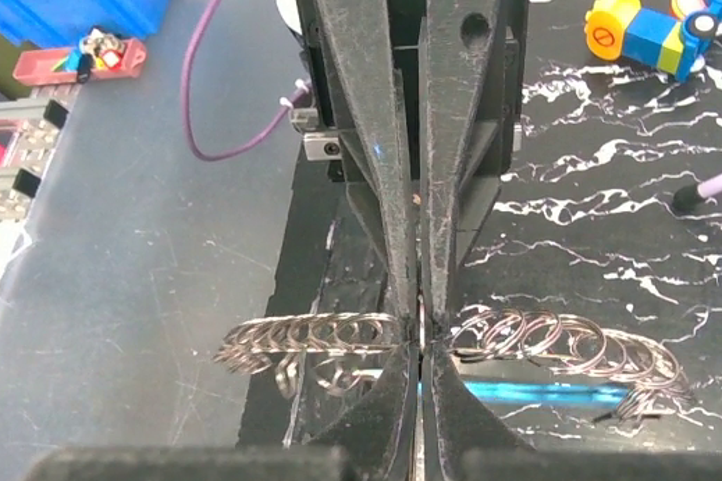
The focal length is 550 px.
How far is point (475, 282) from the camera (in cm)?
51.4
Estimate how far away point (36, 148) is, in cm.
74.1
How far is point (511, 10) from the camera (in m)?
0.172
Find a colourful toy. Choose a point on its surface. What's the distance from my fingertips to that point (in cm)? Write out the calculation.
Where the fingertips would meet: at (422, 356), depth ≈ 14.9 cm
Colourful toy: at (651, 38), depth ≈ 50.7 cm
Ahead = object depth - fingertip depth = 50.7 - 14.9 = 35.8 cm
Right of the fingertips ≈ 21.1 cm
Down from the fingertips ≈ -25.0 cm
Straight-line distance = sqrt(ahead^2 + right^2 + down^2) = sqrt(35.8^2 + 21.1^2 + (-25.0)^2) = 48.5 cm
